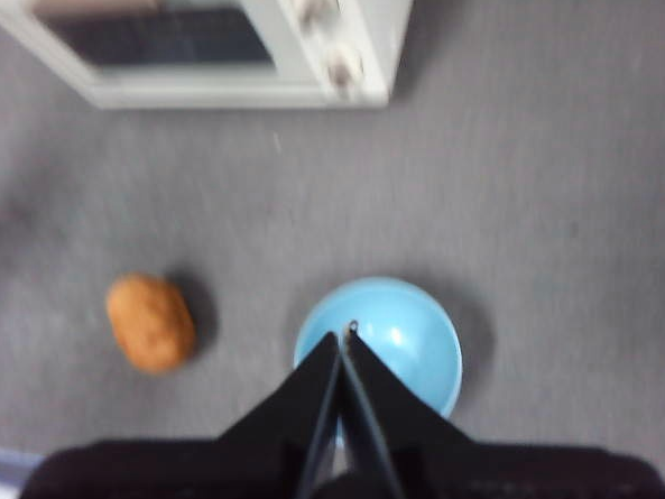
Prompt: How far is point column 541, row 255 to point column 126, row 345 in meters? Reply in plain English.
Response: The real-world distance between point column 541, row 255 and point column 126, row 345 is approximately 0.350 m.

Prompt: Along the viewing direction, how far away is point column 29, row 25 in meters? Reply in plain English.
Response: Point column 29, row 25 lies at roughly 0.501 m from the camera.

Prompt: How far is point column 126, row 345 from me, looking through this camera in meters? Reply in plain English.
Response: From where the picture was taken, point column 126, row 345 is about 0.431 m away.

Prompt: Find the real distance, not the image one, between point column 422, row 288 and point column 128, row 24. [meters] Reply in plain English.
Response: The distance of point column 422, row 288 from point column 128, row 24 is about 0.359 m.

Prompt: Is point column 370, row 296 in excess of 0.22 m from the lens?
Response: Yes.

